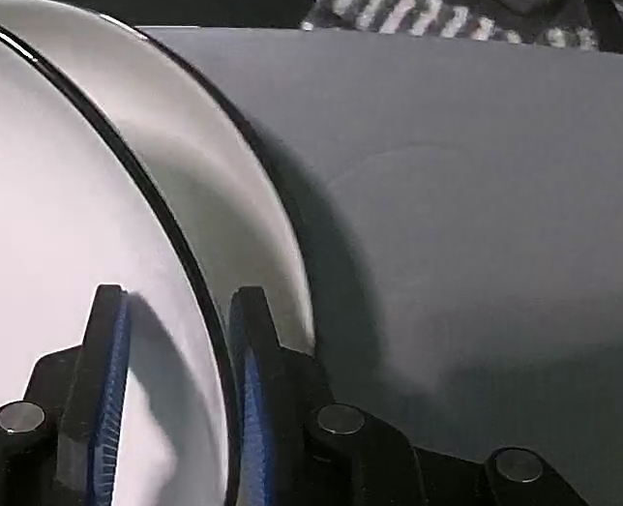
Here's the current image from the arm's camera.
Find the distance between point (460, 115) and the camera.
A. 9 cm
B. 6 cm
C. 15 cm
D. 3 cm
C.
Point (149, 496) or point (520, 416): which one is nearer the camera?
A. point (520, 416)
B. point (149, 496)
B.
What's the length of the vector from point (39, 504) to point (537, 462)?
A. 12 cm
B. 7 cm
B.
